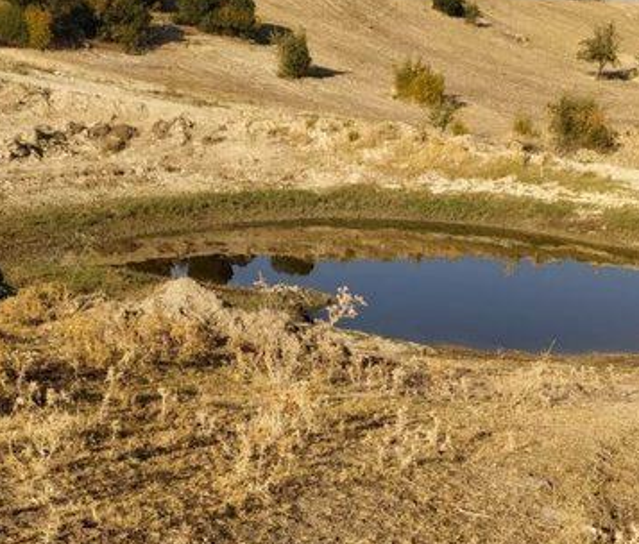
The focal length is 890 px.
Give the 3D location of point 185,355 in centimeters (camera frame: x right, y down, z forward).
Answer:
(-160, 100, 1084)

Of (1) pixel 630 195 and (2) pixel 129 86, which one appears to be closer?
(1) pixel 630 195

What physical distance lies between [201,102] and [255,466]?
28954 mm

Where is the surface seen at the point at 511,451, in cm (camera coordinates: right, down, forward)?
(191, 179, 871)

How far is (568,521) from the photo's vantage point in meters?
7.28

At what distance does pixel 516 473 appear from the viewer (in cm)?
819

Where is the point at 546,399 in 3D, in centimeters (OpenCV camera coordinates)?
(273, 154, 1050)

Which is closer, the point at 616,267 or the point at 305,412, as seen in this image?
the point at 305,412

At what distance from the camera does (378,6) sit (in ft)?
207

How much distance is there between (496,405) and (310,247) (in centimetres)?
1477

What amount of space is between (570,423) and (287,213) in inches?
721

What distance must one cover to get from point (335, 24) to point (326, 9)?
2.97 m

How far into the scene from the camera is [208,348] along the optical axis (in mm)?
11257

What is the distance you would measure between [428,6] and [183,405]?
60.1 m

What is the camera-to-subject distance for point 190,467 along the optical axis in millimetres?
7729

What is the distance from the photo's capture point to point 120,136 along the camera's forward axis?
102ft

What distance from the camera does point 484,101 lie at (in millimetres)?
44298

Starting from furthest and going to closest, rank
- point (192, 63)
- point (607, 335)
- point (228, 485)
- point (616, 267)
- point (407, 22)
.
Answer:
1. point (407, 22)
2. point (192, 63)
3. point (616, 267)
4. point (607, 335)
5. point (228, 485)

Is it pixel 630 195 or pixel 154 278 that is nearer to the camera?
pixel 154 278

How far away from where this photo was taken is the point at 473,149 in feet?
101

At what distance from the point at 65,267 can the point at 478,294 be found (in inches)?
366

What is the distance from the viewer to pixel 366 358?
12.2 meters

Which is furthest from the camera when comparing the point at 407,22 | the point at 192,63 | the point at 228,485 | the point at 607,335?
the point at 407,22
